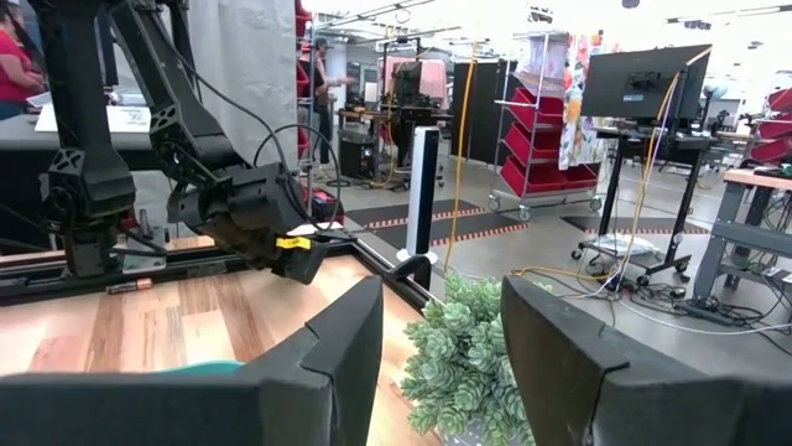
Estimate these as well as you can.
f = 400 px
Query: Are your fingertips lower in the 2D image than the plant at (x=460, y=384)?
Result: No.
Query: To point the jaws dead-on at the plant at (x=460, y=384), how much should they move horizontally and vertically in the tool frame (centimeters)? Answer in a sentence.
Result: Shift 3 centimeters to the right and 13 centimeters down.
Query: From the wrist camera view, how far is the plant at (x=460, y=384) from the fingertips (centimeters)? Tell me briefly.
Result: 18 centimeters away.
